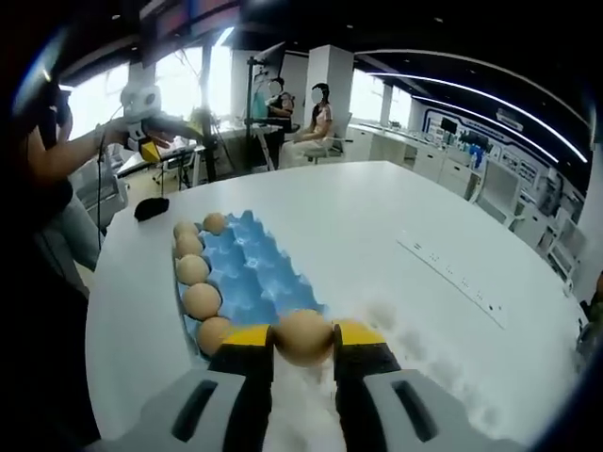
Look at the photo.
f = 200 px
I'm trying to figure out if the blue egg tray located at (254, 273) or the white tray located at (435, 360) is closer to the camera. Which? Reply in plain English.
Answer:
That's the white tray.
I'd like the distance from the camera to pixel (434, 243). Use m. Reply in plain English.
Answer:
It's roughly 0.361 m from the lens.
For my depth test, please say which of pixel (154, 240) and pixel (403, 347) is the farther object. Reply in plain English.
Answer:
I think pixel (154, 240).
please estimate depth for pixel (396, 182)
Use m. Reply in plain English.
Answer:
About 0.666 m from the camera.
